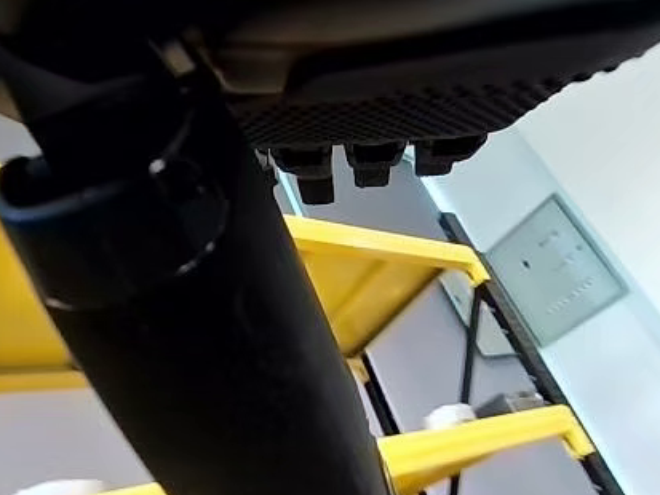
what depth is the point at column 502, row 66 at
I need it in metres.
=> 0.06m
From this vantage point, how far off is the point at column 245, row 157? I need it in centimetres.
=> 6cm
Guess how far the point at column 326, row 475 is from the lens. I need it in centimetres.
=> 7cm
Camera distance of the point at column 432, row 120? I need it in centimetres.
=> 7cm
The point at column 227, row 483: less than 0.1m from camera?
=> Yes
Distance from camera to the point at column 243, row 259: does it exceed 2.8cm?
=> Yes
